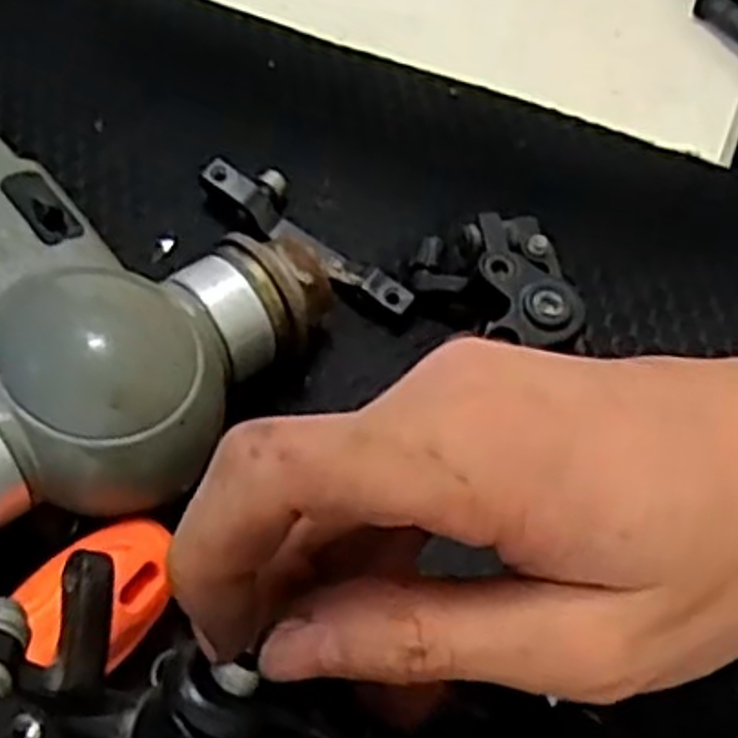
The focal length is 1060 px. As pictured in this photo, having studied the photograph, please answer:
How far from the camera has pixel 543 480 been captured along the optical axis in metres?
0.18

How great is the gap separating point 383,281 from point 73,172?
122 millimetres

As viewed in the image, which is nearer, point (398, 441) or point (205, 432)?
point (398, 441)

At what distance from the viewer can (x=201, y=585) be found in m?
0.18

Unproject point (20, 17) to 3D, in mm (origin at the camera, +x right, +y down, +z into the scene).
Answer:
(-141, -143, 423)

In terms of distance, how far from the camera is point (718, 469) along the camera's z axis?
19.8 centimetres

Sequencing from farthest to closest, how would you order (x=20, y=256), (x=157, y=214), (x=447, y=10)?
(x=447, y=10)
(x=157, y=214)
(x=20, y=256)

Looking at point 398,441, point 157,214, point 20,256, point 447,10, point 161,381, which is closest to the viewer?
point 398,441

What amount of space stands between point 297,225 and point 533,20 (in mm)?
798

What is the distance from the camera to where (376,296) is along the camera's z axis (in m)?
0.35

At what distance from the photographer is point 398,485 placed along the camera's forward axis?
0.18 m

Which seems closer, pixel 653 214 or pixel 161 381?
pixel 161 381

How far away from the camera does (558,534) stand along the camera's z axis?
0.18m

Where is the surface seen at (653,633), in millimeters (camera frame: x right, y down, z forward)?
(50, 47, 193)

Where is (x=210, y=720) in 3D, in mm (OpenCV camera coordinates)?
(-29, 64, 194)

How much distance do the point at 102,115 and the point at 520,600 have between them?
0.27m

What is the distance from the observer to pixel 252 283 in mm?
319

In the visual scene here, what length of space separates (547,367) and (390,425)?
0.141ft

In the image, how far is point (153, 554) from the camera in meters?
0.29

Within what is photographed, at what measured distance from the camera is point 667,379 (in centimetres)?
21.6

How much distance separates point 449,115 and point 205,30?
10.9cm

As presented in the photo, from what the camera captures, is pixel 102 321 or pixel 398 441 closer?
pixel 398 441

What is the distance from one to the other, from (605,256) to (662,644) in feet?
0.65
